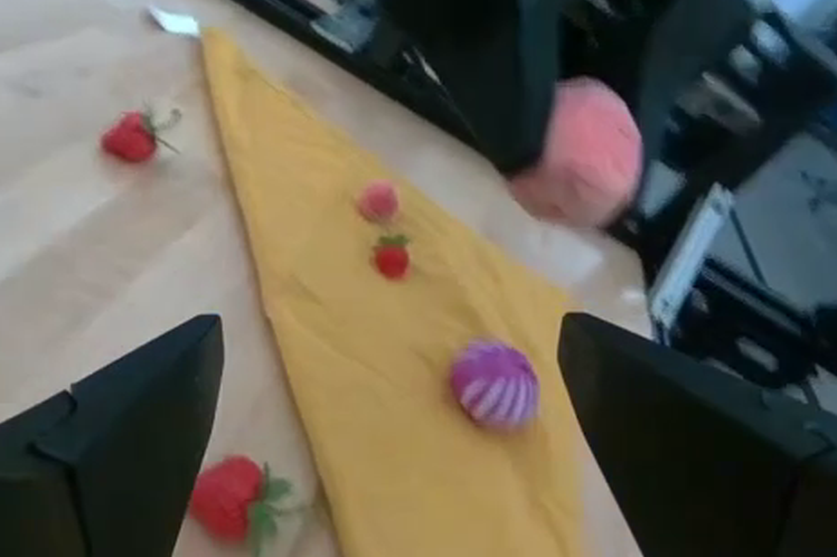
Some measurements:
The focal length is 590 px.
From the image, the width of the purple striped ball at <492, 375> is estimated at 5.1 centimetres.
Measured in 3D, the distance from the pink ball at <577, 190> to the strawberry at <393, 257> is 29.6 centimetres.
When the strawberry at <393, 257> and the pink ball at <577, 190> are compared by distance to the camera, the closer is the pink ball.
